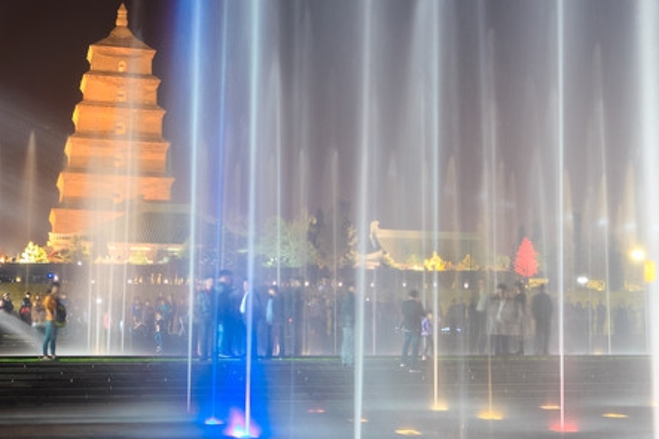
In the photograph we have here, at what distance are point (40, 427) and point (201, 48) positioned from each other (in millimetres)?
15781

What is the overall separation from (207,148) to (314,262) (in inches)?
375

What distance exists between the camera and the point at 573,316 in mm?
42874

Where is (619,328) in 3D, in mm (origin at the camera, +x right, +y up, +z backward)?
(10342, -3879, -42912)

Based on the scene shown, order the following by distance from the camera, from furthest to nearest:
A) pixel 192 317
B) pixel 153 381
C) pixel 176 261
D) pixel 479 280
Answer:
pixel 479 280, pixel 176 261, pixel 192 317, pixel 153 381

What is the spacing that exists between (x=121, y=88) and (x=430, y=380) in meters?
62.1

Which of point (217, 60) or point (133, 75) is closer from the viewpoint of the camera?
point (217, 60)

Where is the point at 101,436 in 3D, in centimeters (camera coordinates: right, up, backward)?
(-227, -217, -1253)

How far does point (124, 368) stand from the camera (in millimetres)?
18593

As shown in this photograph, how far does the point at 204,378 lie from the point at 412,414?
15.4 feet

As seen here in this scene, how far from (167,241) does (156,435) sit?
63.7 meters

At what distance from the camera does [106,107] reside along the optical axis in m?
78.6

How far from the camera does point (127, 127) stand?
7924 cm

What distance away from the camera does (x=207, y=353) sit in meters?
22.7

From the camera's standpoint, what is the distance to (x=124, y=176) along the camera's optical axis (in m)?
78.9

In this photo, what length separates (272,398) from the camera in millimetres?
17498

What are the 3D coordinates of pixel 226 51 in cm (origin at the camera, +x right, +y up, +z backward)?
(-228, 376, -2731)

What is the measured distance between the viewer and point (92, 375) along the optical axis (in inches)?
709

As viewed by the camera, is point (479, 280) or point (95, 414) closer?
point (95, 414)

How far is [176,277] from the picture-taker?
54928 mm

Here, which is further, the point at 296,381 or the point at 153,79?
the point at 153,79

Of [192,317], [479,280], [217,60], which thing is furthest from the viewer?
[479,280]

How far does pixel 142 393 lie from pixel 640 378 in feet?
26.5
